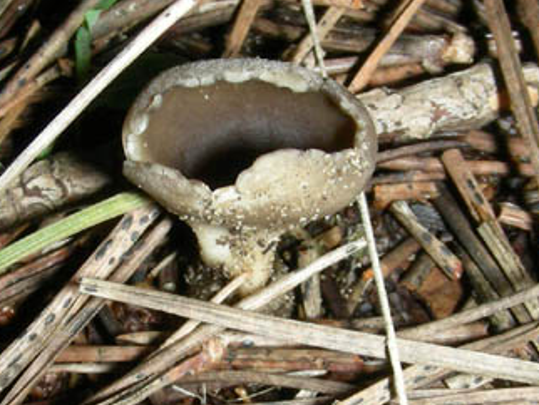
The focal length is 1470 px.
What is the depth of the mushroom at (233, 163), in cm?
19.7
